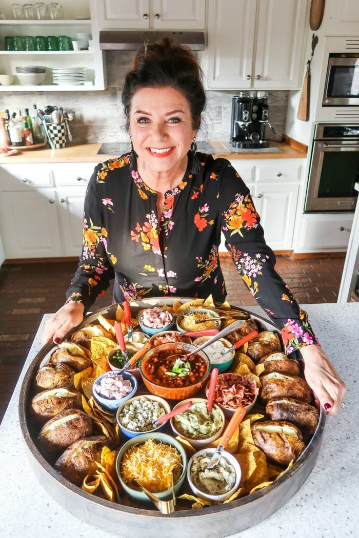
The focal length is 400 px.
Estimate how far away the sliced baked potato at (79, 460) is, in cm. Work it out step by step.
Opposite edges: (103, 436), (65, 478)
Physical span ≈ 11.6 cm
Apparent span = √((103 − 65)² + (478 − 436)²) = 57 px
Depth = focal length × physical span ÷ apparent span = 400 × 11.6 ÷ 57 = 81.4 cm
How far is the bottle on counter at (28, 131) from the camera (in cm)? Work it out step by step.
Opposite edges: (24, 116), (30, 145)
Physical span ≈ 26.7 cm
Apparent span = √((30 − 24)² + (145 − 116)²) = 30 px
Depth = focal length × physical span ÷ apparent span = 400 × 26.7 ÷ 30 = 356.0 cm
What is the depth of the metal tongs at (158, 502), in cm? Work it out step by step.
Opposite edges: (136, 481), (174, 511)
Physical span ≈ 8.6 cm
Apparent span = √((174 − 136)² + (511 − 481)²) = 48 px
Depth = focal length × physical span ÷ apparent span = 400 × 8.6 ÷ 48 = 71.7 cm
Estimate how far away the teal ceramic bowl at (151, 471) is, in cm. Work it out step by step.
Opposite edges: (115, 467), (186, 467)
Physical span ≈ 14.5 cm
Apparent span = 186 − 115 = 71 px
Depth = focal length × physical span ÷ apparent span = 400 × 14.5 ÷ 71 = 81.7 cm
